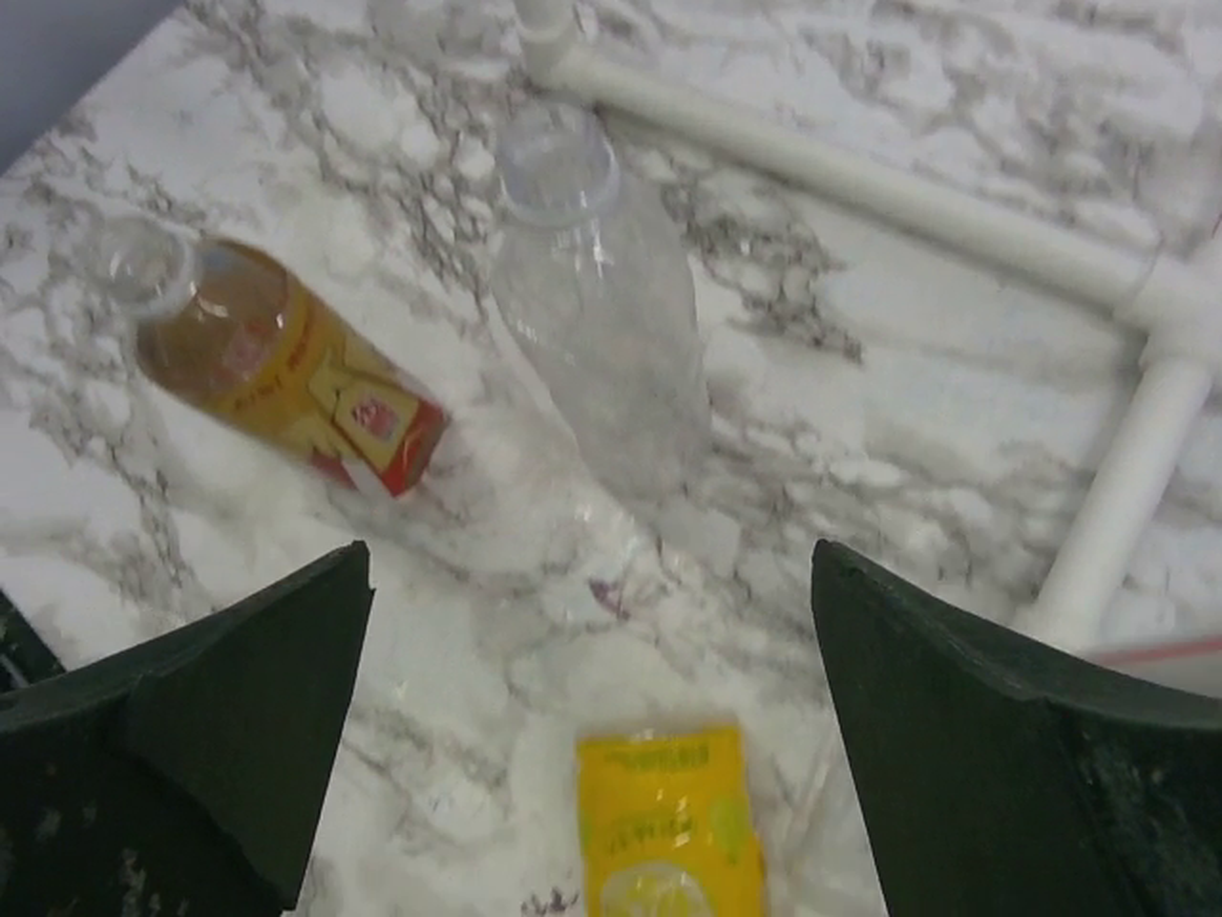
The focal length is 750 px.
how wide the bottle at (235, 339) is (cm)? 6.0 centimeters
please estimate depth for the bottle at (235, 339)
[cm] 25.3 centimeters
